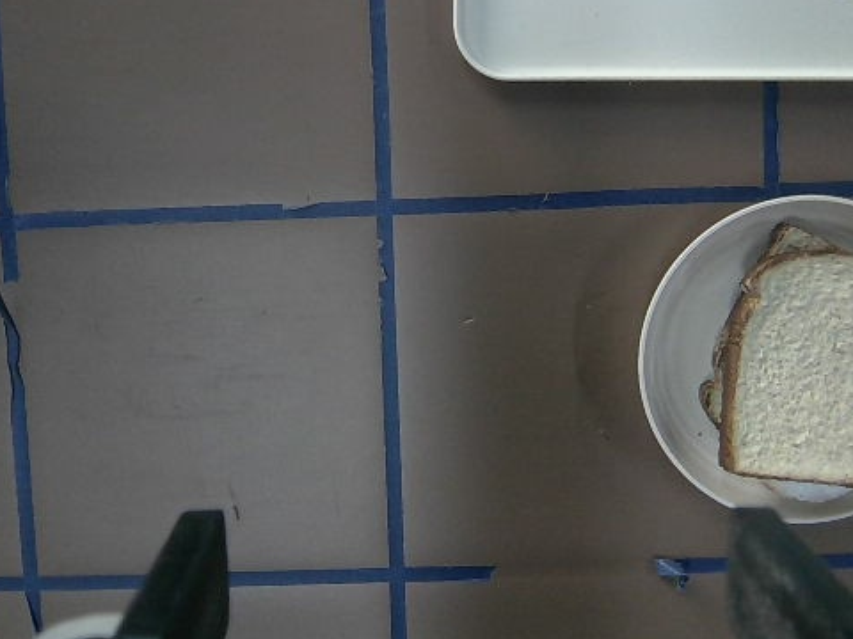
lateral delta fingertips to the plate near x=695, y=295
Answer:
Right: 16.4 centimetres
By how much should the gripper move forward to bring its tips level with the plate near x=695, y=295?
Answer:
Roughly 35.1 centimetres
